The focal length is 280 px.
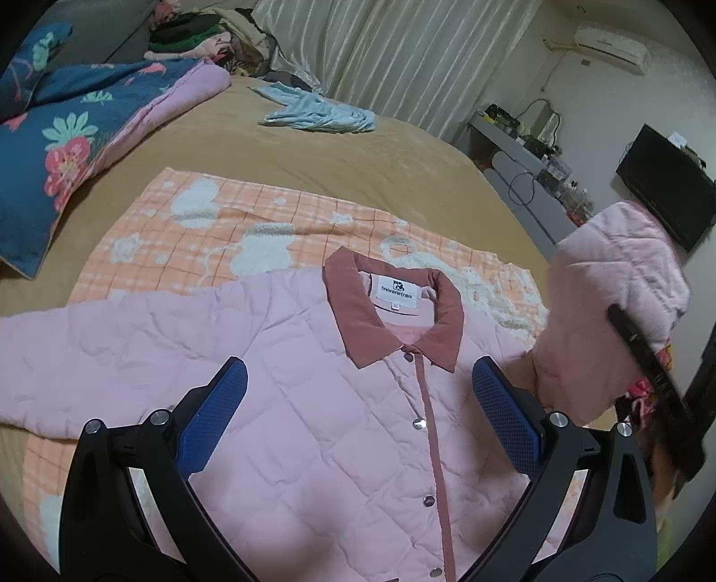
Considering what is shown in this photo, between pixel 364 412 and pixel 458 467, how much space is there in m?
0.142

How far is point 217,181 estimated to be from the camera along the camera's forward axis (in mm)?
479

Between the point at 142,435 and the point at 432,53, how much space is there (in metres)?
2.795

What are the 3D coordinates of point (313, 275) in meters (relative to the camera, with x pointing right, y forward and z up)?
(-0.062, 0.386, 0.014)

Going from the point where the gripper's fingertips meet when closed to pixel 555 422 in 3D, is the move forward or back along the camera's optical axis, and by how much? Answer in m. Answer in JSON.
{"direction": "back", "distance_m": 0.071}

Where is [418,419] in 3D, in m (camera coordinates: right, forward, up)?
(0.075, 0.303, -0.163)

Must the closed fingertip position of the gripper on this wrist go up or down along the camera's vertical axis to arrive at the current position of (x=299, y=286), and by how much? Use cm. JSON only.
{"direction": "up", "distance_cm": 3.4}

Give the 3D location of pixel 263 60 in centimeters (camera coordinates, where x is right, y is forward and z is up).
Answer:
(-70.8, 147.7, 170.6)

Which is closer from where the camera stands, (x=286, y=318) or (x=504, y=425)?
(x=504, y=425)

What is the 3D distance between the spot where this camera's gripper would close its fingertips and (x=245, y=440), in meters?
0.176

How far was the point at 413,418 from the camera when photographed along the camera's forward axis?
11.88 inches

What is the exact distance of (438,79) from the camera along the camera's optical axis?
6.361 ft

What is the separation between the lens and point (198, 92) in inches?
28.38

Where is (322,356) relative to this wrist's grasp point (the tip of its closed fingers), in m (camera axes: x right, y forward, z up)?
(-0.041, 0.184, -0.048)

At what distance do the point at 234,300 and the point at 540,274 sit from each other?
0.872m

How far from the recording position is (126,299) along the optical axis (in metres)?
0.248

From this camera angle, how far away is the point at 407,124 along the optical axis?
1390 mm

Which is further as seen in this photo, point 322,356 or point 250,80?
point 250,80

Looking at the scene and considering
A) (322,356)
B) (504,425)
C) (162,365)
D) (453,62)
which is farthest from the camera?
(453,62)

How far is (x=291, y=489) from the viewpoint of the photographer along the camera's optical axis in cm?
20.1

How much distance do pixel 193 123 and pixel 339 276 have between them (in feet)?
2.334

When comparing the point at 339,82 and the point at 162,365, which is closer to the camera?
the point at 162,365

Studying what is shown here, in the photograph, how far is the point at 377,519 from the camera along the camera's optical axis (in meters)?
0.203

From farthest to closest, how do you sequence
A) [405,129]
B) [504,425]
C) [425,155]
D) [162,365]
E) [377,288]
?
[405,129] > [425,155] > [377,288] > [162,365] > [504,425]

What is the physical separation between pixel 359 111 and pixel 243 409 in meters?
1.220

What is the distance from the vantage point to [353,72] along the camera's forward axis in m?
1.900

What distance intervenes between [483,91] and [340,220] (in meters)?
2.685
